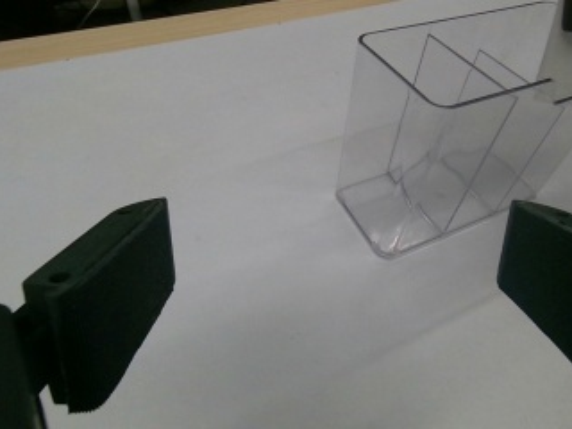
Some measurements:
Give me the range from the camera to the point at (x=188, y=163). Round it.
Approx. 0.26 m.

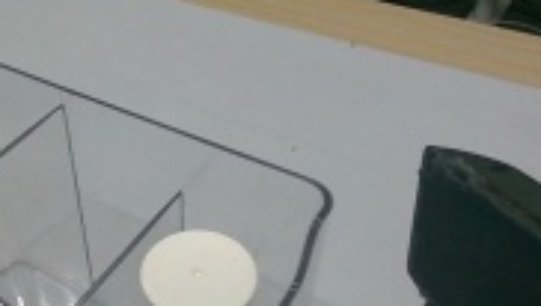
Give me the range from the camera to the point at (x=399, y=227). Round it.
Approx. 0.29 m.

